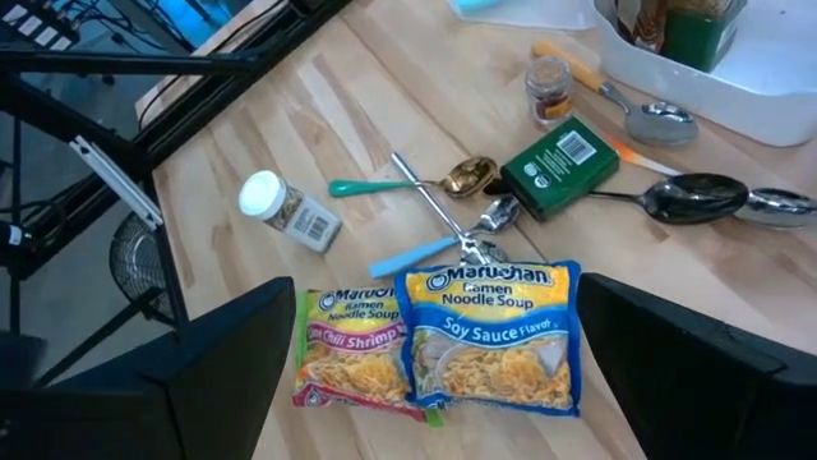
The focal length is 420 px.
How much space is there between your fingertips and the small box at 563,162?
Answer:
11.1 inches
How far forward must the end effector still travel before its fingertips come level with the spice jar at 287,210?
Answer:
10.6 inches
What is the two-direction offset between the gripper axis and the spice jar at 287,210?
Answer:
left: 4.8 inches, down: 2.5 inches
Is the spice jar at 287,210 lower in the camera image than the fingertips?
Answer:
no
